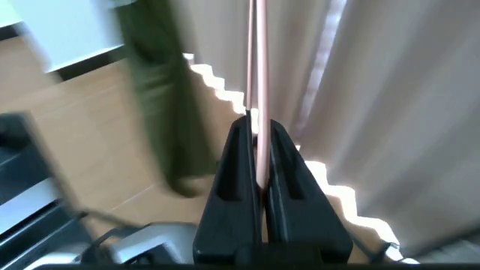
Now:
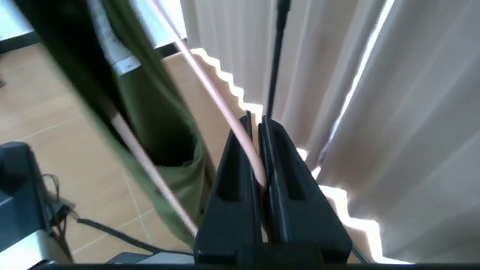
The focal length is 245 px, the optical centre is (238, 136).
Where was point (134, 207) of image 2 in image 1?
[123, 192]
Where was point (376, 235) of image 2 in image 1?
[352, 200]
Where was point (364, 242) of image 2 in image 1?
[339, 206]
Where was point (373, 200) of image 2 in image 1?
[345, 166]
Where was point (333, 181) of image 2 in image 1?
[310, 154]
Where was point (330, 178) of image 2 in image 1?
[307, 151]
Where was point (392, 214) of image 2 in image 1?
[362, 176]
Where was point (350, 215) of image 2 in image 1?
[329, 183]
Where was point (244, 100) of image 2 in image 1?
[226, 89]
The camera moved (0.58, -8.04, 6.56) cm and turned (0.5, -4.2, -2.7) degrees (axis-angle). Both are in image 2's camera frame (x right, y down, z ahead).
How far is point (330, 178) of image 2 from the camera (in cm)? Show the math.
Match in image 1: (307, 151)
Lens distortion: small
Corrected for the turn = (307, 151) rotated by (-0.5, 4.2, 2.7) degrees = (326, 157)
Parallax in y = 157 - 178 = -21 px
Pixels from centre = 157 - 136 = 21 px
Depth = (focal length × move down - pixels from centre × move ahead) / parallax = (245 × (-8.04) - 21 × 6.56) / (-21) = (-1969.8 - 137.76) / (-21) = -2107.56 / (-21) = 100.4 cm
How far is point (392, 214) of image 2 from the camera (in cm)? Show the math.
Match in image 1: (362, 176)
Lens distortion: small
Corrected for the turn = (362, 176) rotated by (-0.5, 4.2, 2.7) degrees = (383, 186)
Parallax in y = 186 - 214 = -28 px
Pixels from centre = 186 - 136 = 50 px
Depth = (focal length × move down - pixels from centre × move ahead) / parallax = (245 × (-8.04) - 50 × 6.56) / (-28) = (-1969.8 - 328) / (-28) = -2297.8 / (-28) = 82.1 cm
